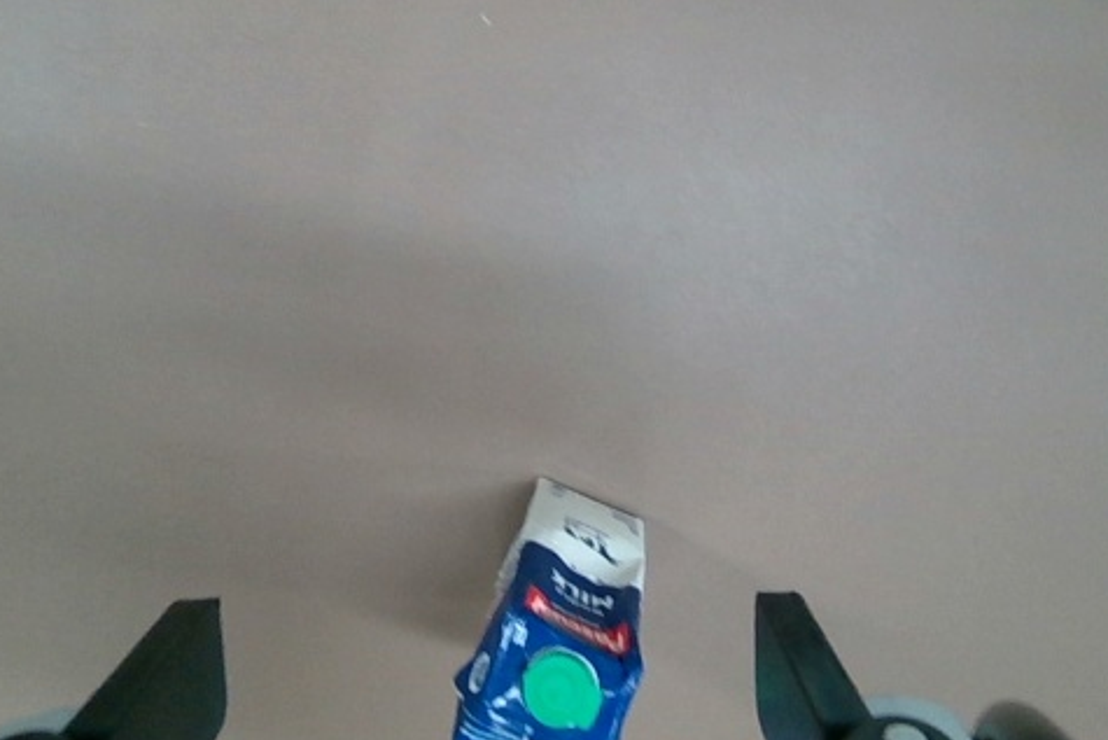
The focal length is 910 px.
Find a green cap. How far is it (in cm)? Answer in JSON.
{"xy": [560, 687], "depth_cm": 40.7}
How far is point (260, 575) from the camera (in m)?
0.615
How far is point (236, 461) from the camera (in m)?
0.610
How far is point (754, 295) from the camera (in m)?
0.594
